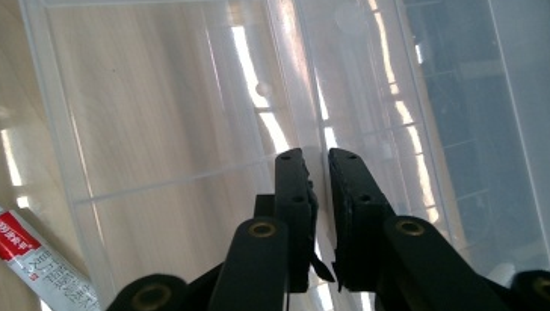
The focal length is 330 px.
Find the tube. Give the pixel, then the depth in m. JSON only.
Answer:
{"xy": [29, 263], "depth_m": 0.213}

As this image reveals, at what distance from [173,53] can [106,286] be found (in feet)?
0.60

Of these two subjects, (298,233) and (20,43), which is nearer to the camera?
(298,233)

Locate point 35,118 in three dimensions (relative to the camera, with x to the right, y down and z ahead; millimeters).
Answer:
(-167, -26, 234)

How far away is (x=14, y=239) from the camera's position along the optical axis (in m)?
0.21

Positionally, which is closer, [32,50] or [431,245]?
[431,245]

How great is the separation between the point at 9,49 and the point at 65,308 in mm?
181

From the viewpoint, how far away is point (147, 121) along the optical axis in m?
0.26

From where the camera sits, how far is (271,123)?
0.29 m

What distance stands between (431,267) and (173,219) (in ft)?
0.75

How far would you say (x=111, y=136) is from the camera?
0.25 metres

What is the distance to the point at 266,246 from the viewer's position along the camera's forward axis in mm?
67

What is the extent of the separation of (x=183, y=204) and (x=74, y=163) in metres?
0.08

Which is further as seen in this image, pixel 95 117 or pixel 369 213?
pixel 95 117

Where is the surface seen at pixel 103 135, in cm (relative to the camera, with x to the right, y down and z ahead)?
(-12.7, -1.5, 24.7)

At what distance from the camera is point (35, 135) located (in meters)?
0.23

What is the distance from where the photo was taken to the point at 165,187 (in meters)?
0.26

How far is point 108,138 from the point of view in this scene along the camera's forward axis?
0.813 feet
